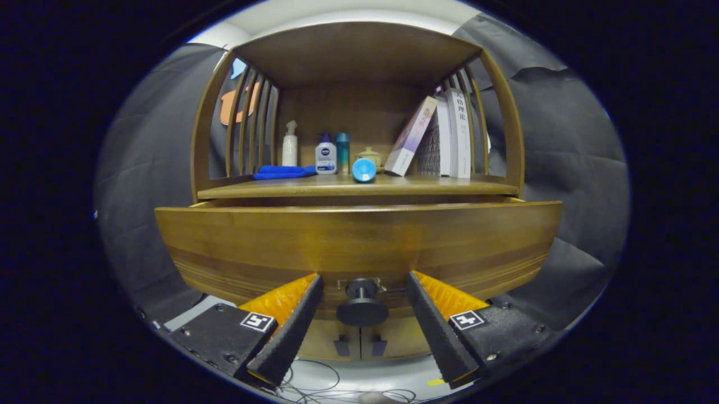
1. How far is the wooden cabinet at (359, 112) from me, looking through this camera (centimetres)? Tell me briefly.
Depth: 49.7 centimeters.
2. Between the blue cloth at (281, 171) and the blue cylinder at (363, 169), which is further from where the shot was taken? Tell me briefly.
The blue cloth.
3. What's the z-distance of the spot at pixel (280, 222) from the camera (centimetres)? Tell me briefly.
Looks like 12.7 centimeters.
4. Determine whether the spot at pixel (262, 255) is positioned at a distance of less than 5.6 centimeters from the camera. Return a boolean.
false
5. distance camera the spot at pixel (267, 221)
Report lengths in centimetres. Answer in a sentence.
It's about 12.6 centimeters away.
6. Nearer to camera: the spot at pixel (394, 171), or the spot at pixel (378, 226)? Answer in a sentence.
It looks like the spot at pixel (378, 226) is nearer.
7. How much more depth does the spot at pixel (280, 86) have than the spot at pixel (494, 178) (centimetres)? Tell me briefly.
Close to 14.8 centimeters.
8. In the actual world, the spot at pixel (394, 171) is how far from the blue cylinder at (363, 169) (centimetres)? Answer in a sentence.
I get 14.9 centimeters.
